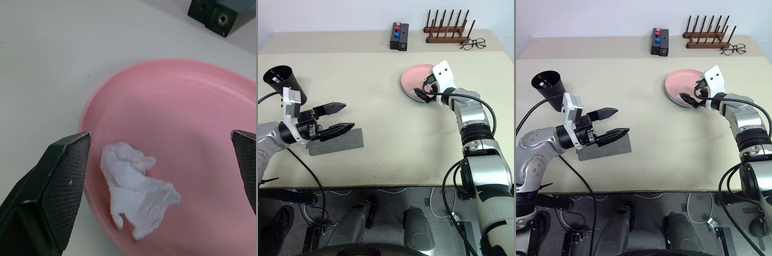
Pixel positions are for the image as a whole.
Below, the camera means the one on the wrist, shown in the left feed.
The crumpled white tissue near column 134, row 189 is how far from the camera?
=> Roughly 135 mm from the viewpoint.
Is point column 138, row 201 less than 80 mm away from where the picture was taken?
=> nope
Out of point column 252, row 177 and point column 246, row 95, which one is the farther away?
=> Point column 246, row 95 is further.
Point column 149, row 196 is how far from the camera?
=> 135 mm.
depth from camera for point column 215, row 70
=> Point column 215, row 70 sits about 223 mm away.
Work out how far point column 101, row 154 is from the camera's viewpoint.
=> Approximately 150 mm.
